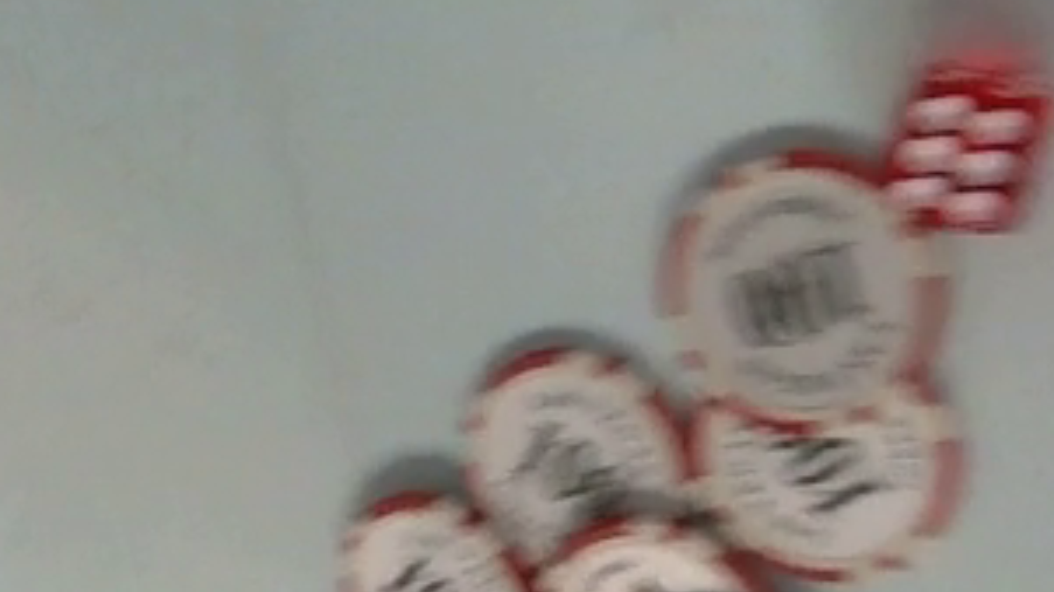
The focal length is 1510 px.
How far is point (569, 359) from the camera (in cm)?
23.3
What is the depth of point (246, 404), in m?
0.269
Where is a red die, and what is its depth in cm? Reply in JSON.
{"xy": [975, 120], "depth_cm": 18.1}
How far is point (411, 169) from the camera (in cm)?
23.7
